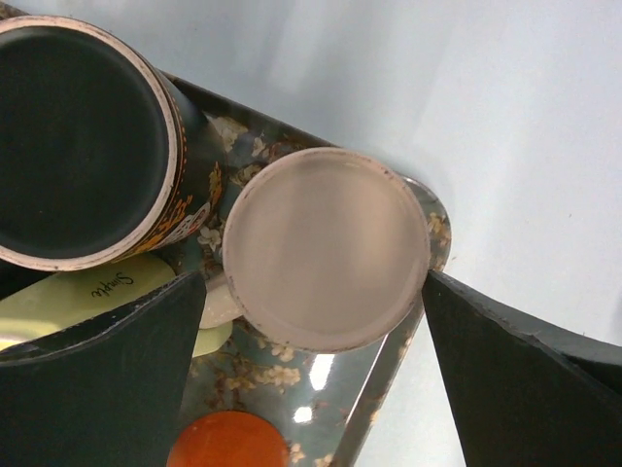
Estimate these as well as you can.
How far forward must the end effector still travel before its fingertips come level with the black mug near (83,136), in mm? The approach depth from the fingertips to the black mug near (83,136) is about 45 mm.
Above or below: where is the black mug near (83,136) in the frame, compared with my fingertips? In the frame, the black mug near (83,136) is above the fingertips.
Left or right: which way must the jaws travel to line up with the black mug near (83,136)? Horizontally, the black mug near (83,136) is offset from the gripper to the left.
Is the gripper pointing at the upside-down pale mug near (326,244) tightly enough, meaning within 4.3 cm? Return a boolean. True
